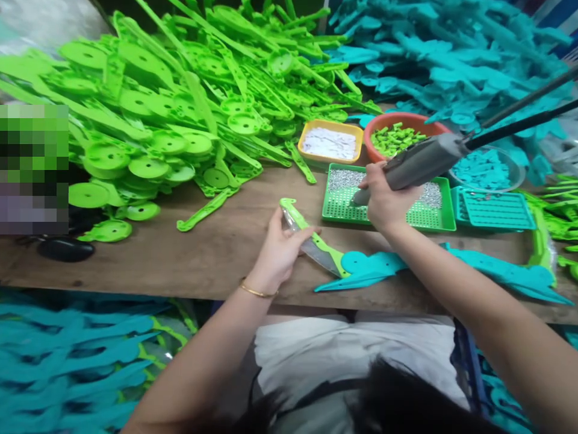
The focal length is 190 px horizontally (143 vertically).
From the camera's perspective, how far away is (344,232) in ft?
1.132

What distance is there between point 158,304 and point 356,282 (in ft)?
2.316

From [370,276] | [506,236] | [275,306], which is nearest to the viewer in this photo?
[370,276]

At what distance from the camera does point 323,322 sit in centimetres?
41.2

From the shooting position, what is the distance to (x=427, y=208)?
1.095ft

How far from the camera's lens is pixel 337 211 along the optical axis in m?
0.342

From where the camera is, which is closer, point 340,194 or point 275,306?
point 340,194

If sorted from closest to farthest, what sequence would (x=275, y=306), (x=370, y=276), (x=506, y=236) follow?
(x=370, y=276)
(x=506, y=236)
(x=275, y=306)

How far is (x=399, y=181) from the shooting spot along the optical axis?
0.199 meters

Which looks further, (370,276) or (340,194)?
(340,194)

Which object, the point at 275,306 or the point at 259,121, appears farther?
the point at 275,306

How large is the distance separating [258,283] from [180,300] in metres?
0.619

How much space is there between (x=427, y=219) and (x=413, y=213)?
0.103 feet

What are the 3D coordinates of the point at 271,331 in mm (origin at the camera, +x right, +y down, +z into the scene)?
(-35, 335, 438)

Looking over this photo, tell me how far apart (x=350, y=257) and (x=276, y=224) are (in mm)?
136

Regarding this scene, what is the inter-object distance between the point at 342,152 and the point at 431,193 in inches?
8.28

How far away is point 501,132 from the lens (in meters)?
0.113

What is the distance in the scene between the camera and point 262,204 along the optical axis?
0.368 m

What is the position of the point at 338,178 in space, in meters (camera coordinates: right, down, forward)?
(0.100, -0.101, 0.362)

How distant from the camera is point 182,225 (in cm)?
36.0

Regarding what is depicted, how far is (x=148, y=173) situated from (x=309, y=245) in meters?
0.263

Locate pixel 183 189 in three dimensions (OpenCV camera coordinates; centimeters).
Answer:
(-18.4, -6.5, 38.8)

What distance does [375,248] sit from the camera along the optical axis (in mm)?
328
